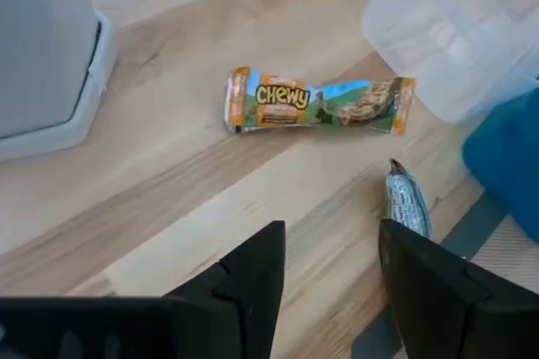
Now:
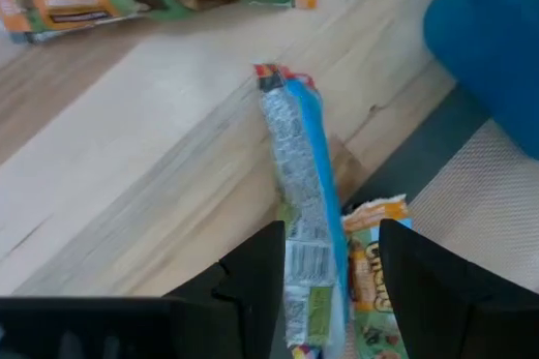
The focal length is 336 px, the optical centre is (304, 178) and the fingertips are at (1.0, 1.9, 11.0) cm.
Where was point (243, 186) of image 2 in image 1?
[357, 242]
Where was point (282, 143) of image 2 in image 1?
[402, 207]
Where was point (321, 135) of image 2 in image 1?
[421, 206]
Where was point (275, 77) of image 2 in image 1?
[397, 168]
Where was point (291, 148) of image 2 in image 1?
[407, 211]
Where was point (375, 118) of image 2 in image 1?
[438, 206]
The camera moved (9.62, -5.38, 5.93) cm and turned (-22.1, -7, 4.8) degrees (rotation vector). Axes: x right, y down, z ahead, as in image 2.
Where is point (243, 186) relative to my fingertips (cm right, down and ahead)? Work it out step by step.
In image 1: (357, 242)
Lens distortion: small
With the camera's turn undone = (357, 242) rotated by (22.1, 7, -4.8) degrees = (401, 104)
Disparity in x = 401 - 243 = 158 px
Pixels from centre = 401 - 304 = 97 px
Depth = (focal length · move right - pixels from centre · move ahead) / disparity = (336 · 9.62 - 97 · 5.93) / 158 = (3232.32 - 575.21) / 158 = 2657.11 / 158 = 16.8 cm
Right of the camera = (x - centre x) · depth / focal length = (243 - 304) · 16.8 / 336 = -3.0 cm
Down from the camera = (y - centre y) · depth / focal length = (186 - 178) · 16.8 / 336 = 0.4 cm
Offset = (right, down, depth) - fingertips = (-3.0, 0.4, 16.8) - (1.0, 1.9, 11.0) = (-4.0, -1.5, 5.8) cm
Between the fingers? no
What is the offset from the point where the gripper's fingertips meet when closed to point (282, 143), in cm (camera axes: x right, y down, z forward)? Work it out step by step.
In image 1: (402, 207)
Lens distortion: small
With the camera's turn undone = (402, 207) rotated by (22.1, 7, -4.8) degrees = (452, 61)
Disparity in x = 452 - 282 = 170 px
Pixels from centre = 452 - 304 = 148 px
Depth = (focal length · move right - pixels from centre · move ahead) / disparity = (336 · 9.62 - 148 · 5.93) / 170 = (3232.32 - 877.64) / 170 = 2354.68 / 170 = 13.9 cm
Right of the camera = (x - centre x) · depth / focal length = (282 - 304) · 13.9 / 336 = -0.9 cm
Down from the camera = (y - centre y) · depth / focal length = (143 - 178) · 13.9 / 336 = -1.4 cm
Offset = (right, down, depth) - fingertips = (-0.9, -1.4, 13.9) - (1.0, 1.9, 11.0) = (-1.9, -3.3, 2.9) cm
Between the fingers? no
